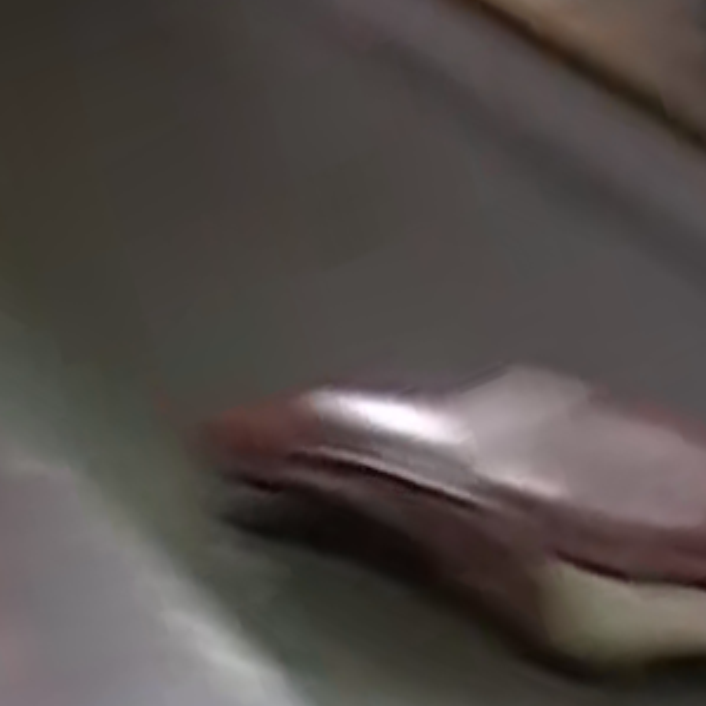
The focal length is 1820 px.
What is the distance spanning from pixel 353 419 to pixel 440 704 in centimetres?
13.6

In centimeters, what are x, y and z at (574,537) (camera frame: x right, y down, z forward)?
(9.3, 7.8, 78.2)

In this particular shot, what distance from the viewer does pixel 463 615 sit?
2.661 feet

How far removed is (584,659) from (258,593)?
0.152 metres

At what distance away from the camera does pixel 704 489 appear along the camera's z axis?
31.53 inches

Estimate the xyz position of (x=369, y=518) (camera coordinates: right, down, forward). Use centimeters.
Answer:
(0.7, 7.3, 81.2)

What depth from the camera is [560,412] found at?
80.2 centimetres

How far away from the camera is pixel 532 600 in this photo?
792 mm

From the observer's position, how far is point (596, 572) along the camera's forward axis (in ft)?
2.572

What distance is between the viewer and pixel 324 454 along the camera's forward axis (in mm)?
807

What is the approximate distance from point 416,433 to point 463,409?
0.024 meters

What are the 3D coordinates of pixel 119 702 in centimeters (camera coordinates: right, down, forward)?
(-9.4, 14.0, 72.9)

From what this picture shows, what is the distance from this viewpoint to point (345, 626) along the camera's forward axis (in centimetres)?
82.5

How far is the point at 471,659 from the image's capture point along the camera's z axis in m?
0.822

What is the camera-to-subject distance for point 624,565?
78.3 cm

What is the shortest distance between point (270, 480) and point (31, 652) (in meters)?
0.137
